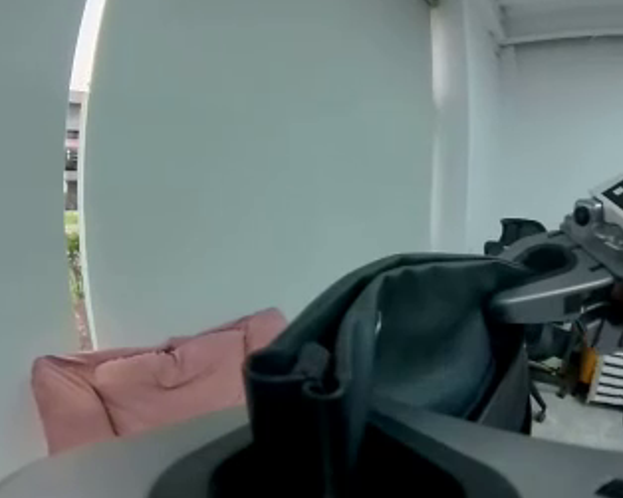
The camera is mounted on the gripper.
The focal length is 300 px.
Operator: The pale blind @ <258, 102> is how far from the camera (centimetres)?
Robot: ~78.6cm
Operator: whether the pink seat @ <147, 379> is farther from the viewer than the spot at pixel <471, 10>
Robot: no
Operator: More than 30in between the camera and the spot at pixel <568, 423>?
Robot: yes
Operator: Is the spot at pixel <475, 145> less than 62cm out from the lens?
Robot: no
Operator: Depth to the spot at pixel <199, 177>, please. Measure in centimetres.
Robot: ~70.7cm
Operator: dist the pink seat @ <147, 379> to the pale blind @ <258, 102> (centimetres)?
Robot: ~74.3cm
